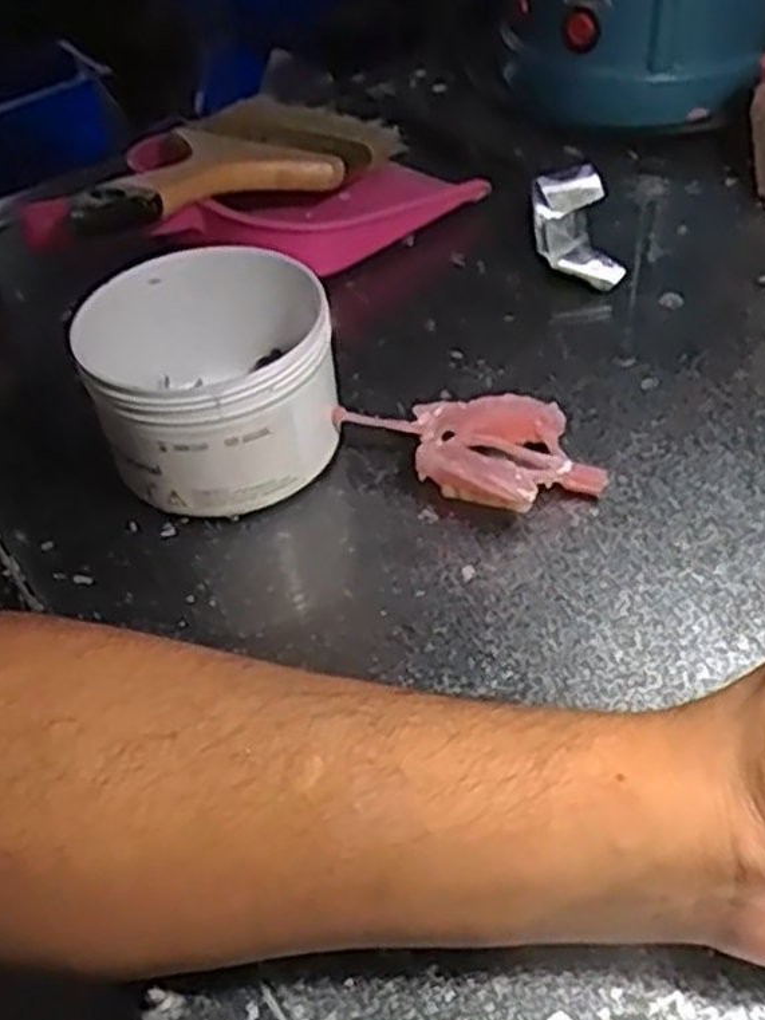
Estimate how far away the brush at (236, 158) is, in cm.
48.9
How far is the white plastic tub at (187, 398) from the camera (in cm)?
38.3
